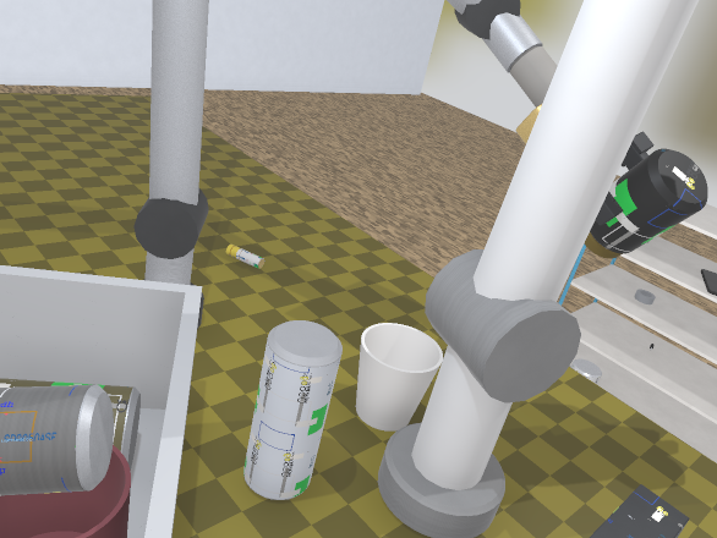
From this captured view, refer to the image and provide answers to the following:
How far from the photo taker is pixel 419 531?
47.4cm

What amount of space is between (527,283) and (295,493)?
23.7 centimetres

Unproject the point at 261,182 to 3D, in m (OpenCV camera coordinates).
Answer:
(-0.163, -0.145, 1.054)

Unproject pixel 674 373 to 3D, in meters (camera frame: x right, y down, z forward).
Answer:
(0.840, 0.278, 1.657)

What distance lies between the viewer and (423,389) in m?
0.555

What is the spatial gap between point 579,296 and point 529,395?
2.358m

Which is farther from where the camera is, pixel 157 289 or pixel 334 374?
pixel 157 289

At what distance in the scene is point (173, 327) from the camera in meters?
0.496

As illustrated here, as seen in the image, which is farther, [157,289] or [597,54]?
[157,289]

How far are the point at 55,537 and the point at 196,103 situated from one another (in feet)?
1.130

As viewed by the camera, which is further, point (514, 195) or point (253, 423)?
point (253, 423)

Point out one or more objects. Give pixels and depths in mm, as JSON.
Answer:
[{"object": "jar", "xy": [650, 202], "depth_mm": 565}, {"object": "battery", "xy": [245, 256], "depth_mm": 788}, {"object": "cup", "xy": [389, 385], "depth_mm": 540}, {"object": "can", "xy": [291, 409], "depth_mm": 433}]

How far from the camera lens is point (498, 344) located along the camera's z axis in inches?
15.39

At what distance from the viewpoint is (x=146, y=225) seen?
1.856 ft

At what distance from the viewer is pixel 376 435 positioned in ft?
1.853

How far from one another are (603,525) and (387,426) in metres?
0.213

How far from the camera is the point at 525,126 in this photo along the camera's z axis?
2.008 ft

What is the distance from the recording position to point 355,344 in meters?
0.688
